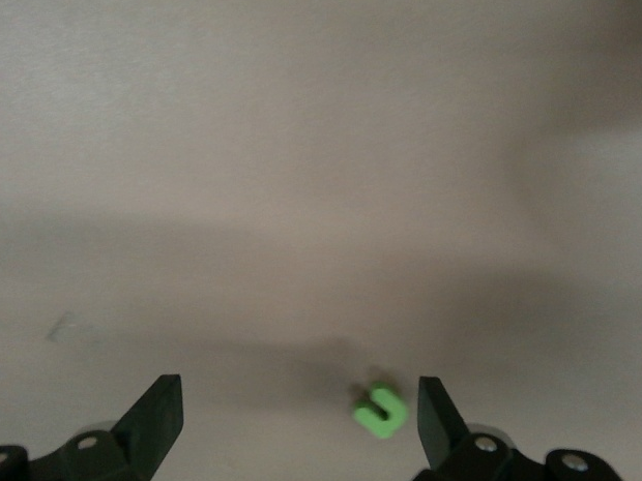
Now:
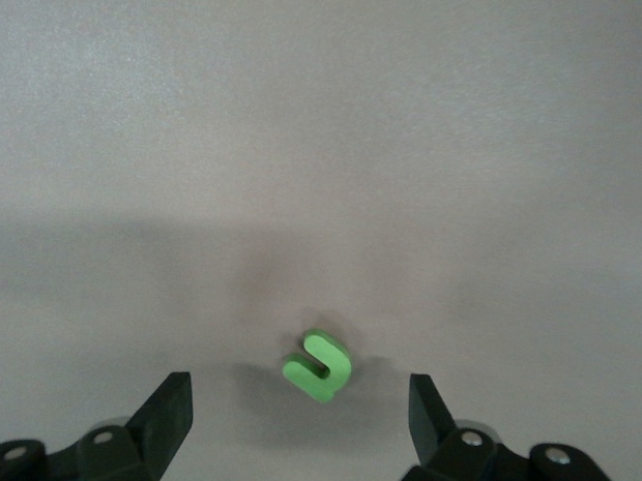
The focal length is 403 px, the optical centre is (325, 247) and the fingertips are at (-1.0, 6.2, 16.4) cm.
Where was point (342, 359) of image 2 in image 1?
[401, 406]
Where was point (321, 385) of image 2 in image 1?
[383, 425]
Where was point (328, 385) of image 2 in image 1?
[389, 424]
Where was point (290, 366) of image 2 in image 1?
[358, 412]
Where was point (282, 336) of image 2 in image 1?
[350, 386]
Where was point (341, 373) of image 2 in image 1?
[400, 416]
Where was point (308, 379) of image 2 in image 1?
[373, 421]
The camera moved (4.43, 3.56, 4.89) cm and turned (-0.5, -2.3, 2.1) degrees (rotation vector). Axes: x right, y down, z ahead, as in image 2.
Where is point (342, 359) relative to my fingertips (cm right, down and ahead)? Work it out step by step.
Match in image 1: (401, 406)
Lens distortion: small
With the camera's turn undone = (401, 406) rotated by (0.5, 2.3, -2.1) degrees = (423, 400)
Shift in x = 423 - 342 = 81 px
Pixels from centre = 423 - 325 = 98 px
Depth = (focal length * move right - pixels from centre * move ahead) / shift = (403 * 4.43 - 98 * 4.89) / 81 = (1785.29 - 479.22) / 81 = 1306.07 / 81 = 16.1 cm
Right of the camera = (x - centre x) * depth / focal length = (342 - 325) * 16.1 / 403 = 0.7 cm
Down from the camera = (y - centre y) * depth / focal length = (359 - 247) * 16.1 / 403 = 4.5 cm
Offset = (right, down, depth) - fingertips = (0.7, 4.5, 16.1) - (-1.0, 6.2, 16.4) = (1.7, -1.7, -0.3) cm
Between the fingers? maybe
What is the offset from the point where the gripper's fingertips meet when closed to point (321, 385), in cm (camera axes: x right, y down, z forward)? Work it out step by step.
Match in image 1: (383, 425)
Lens distortion: small
With the camera's turn undone = (383, 425) rotated by (0.5, 2.3, -2.1) degrees = (406, 419)
Shift in x = 406 - 321 = 85 px
Pixels from centre = 406 - 325 = 81 px
Depth = (focal length * move right - pixels from centre * move ahead) / shift = (403 * 4.43 - 81 * 4.89) / 85 = (1785.29 - 396.09) / 85 = 1389.2 / 85 = 16.3 cm
Right of the camera = (x - centre x) * depth / focal length = (321 - 325) * 16.3 / 403 = -0.2 cm
Down from the camera = (y - centre y) * depth / focal length = (385 - 247) * 16.3 / 403 = 5.6 cm
Offset = (right, down, depth) - fingertips = (-0.2, 5.6, 16.3) - (-1.0, 6.2, 16.4) = (0.8, -0.6, -0.1) cm
Between the fingers? yes
